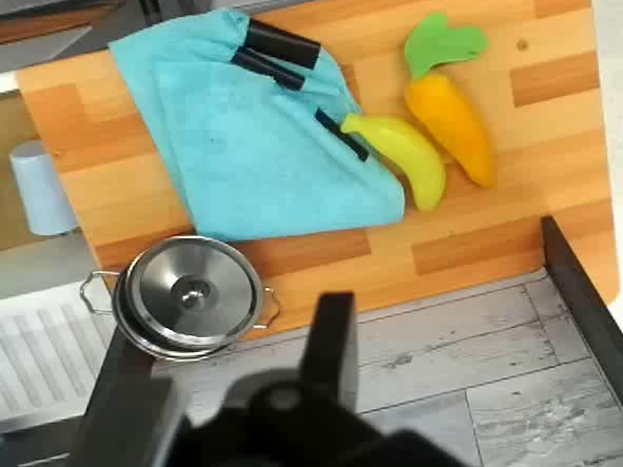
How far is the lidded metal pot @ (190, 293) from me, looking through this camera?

Measured from the camera, the lidded metal pot @ (190, 293) is 58.8 centimetres away.

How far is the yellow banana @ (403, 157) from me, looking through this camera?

Measured from the camera, the yellow banana @ (403, 157) is 52.5 centimetres away.

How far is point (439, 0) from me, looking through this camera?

Measured from the camera, point (439, 0) is 50.7 centimetres away.

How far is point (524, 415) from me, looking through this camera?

Measured from the camera, point (524, 415) is 45.7 centimetres away.

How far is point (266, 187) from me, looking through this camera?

Measured from the camera, point (266, 187) is 55.1 centimetres away.

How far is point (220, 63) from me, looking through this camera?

Measured from the camera, point (220, 63) is 51.2 centimetres away.

